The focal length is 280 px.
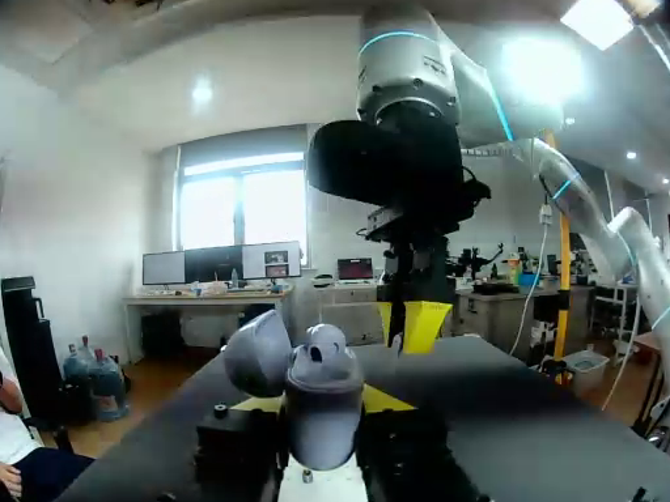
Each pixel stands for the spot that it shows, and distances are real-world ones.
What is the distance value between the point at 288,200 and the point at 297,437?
9.768ft

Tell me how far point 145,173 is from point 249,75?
1.747 m

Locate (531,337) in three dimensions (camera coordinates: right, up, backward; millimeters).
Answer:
(1224, -492, -1316)

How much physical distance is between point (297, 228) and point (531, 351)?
2442 mm

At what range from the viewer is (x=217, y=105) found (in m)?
2.245

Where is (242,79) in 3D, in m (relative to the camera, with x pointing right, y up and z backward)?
(-0.758, 1.508, -1.943)

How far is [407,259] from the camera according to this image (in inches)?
8.26

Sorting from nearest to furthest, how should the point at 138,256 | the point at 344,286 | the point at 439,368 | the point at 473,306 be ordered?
the point at 439,368 → the point at 473,306 → the point at 344,286 → the point at 138,256

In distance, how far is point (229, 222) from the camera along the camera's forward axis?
115.67 inches

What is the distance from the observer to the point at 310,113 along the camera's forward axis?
2.644 metres

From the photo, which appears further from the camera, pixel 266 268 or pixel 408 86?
pixel 266 268

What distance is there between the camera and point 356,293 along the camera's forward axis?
228.8 centimetres

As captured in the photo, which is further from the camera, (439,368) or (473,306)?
(473,306)

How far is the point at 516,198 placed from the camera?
2714 millimetres

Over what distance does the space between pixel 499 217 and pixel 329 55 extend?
2396 millimetres

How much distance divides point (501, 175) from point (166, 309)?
4139 mm

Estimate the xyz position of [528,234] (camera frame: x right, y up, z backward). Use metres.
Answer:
(2.276, 0.257, -2.673)

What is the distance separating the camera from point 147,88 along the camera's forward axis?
1669mm

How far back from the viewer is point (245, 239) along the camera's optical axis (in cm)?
293.5

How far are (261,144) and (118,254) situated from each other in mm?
1949

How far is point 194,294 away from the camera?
82.39 inches

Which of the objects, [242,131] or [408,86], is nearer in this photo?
[408,86]

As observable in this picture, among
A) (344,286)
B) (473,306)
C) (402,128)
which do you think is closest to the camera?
(402,128)
